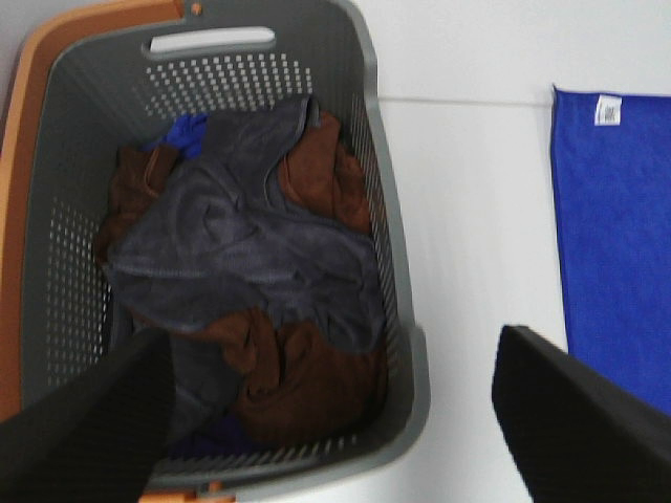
the grey cloth at (222, 246) separation from fingertips ... 373 millimetres
fingertip offset to the grey perforated plastic basket at (115, 93) ... 194 millimetres left, 18 millimetres up, 392 millimetres forward
jaw tip to the brown cloth at (320, 177) distance ... 386 millimetres
